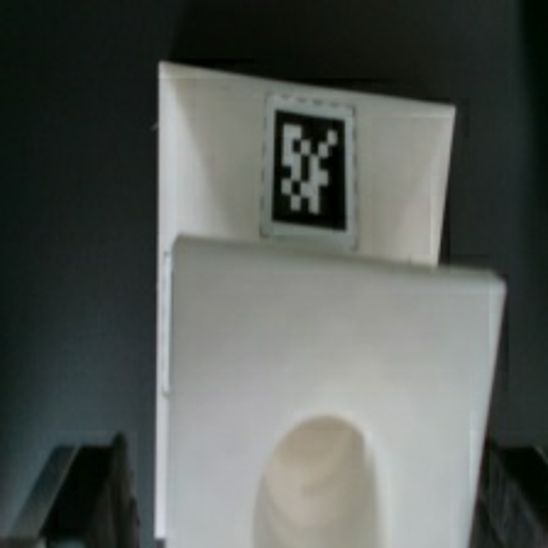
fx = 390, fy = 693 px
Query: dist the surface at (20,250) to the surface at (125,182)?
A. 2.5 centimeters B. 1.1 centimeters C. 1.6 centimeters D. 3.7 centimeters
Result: D
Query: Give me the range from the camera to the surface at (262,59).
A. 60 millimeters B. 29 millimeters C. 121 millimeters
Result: C
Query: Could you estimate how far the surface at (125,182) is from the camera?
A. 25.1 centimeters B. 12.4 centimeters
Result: B
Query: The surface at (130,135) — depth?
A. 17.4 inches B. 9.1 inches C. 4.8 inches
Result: C
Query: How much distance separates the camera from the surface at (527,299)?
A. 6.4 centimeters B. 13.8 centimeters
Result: B
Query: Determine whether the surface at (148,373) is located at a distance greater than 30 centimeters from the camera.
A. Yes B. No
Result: B
